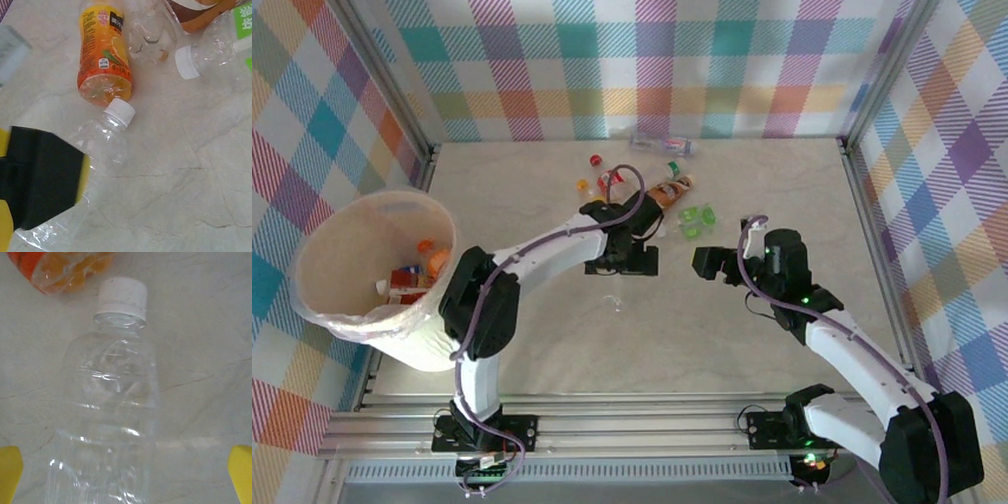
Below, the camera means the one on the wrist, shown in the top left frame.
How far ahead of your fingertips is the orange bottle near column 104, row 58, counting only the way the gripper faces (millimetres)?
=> 248 millimetres in the pointing direction.
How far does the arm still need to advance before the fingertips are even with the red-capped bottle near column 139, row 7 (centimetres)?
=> Estimated 29.0 centimetres.
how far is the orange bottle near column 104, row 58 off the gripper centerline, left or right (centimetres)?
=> For the orange bottle near column 104, row 58: 5.5 centimetres left.
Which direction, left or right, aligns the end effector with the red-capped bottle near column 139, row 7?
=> Left for the red-capped bottle near column 139, row 7.
